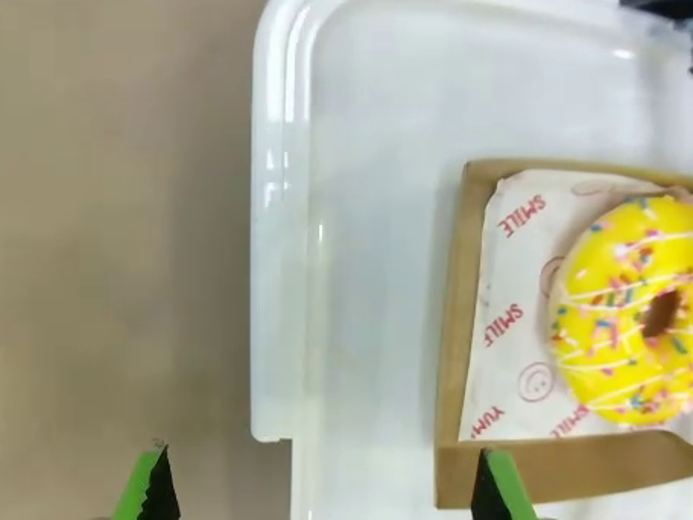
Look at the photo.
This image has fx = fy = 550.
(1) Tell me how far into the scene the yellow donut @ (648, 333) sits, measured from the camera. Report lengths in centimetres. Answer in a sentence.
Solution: It's roughly 19.5 cm from the lens.
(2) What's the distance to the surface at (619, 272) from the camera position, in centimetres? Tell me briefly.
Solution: Estimated at 18.1 cm.
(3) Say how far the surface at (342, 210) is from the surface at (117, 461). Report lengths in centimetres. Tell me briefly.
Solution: Around 14.9 cm.
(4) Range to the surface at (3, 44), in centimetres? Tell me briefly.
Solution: 17.9 cm, roughly.
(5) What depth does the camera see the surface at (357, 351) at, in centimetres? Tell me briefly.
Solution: Approximately 21.0 cm.
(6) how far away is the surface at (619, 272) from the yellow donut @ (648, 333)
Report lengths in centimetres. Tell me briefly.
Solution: Approximately 3.5 cm.
